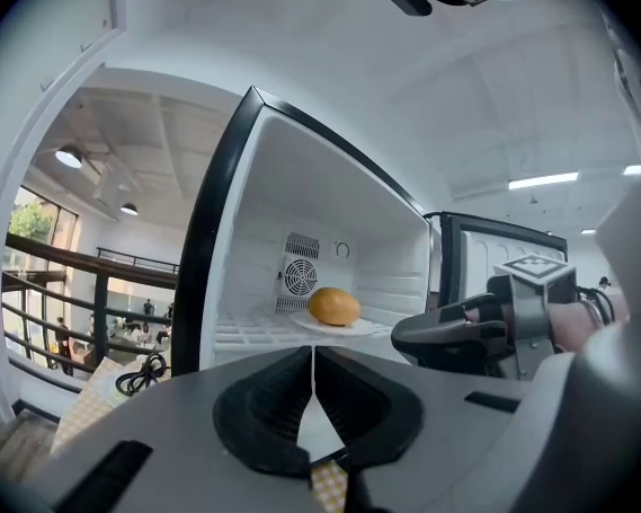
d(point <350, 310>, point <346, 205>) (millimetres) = 193
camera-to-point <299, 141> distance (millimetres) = 176
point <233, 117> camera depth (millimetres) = 120
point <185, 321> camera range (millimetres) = 96
